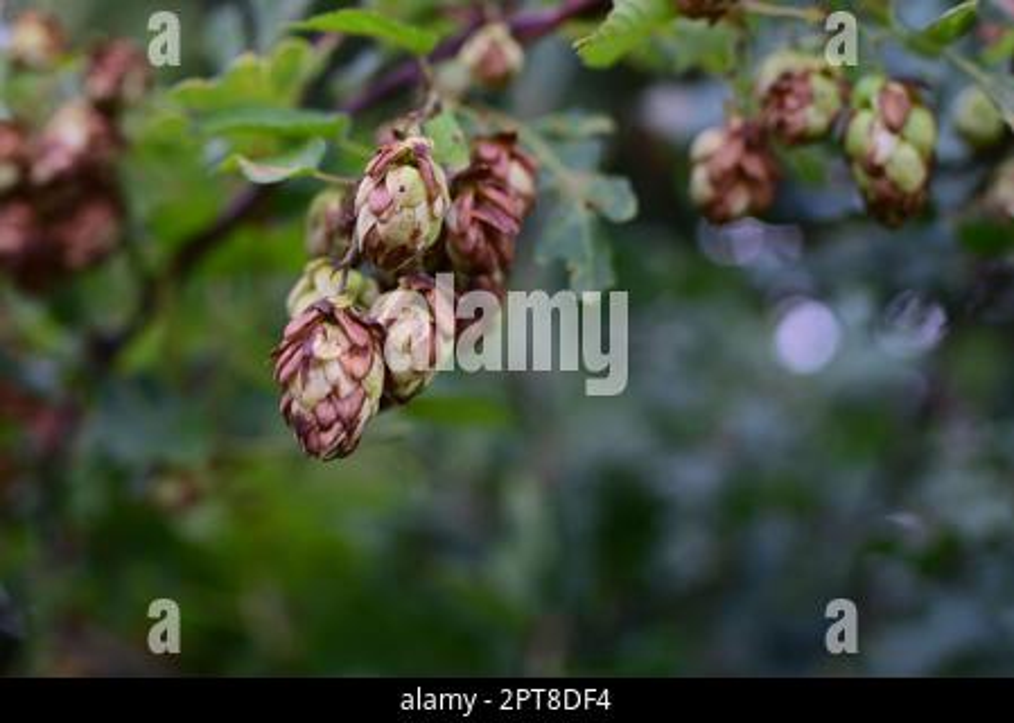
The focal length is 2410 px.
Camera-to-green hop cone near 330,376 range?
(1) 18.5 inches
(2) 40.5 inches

1

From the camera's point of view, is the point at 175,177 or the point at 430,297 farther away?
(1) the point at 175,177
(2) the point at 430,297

1

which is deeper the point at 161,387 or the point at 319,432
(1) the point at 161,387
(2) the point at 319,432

1

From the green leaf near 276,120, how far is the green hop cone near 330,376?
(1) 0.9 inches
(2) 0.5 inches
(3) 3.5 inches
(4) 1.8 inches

3

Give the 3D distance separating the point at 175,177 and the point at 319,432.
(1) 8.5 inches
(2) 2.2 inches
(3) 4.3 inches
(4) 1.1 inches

1

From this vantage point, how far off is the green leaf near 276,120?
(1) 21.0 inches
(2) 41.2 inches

1

